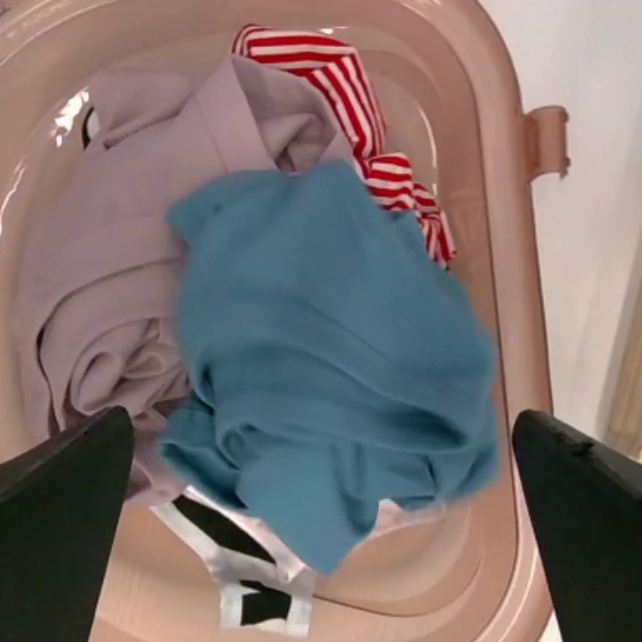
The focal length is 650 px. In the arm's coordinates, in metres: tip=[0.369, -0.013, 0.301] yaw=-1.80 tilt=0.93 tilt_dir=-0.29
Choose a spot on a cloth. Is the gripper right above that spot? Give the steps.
Cloth: at (341, 356)
Spot straight below the gripper: (304, 400)
Gap right in the image ≈ 0.016 m
Gap up in the image ≈ 0.019 m
Image right, in the arm's axes = (cos(yaw), sin(yaw)) = (cos(-1.80), sin(-1.80)) = (-0.227, -0.974)
Image up, in the arm's axes = (-sin(yaw), cos(yaw)) = (0.974, -0.227)
Move = gap right × image right + gap up × image up = 0.016 × (-0.227, -0.974) + 0.019 × (0.974, -0.227) = (0.015, -0.020) m
New position = tip + move = (0.369, -0.013) + (0.015, -0.020) = (0.384, -0.033) m
Length of the move = √(0.015² + (-0.020)²) = 0.025 m
Lined up (within 0.02 m)? 0.025 ≥ 0.02, so no
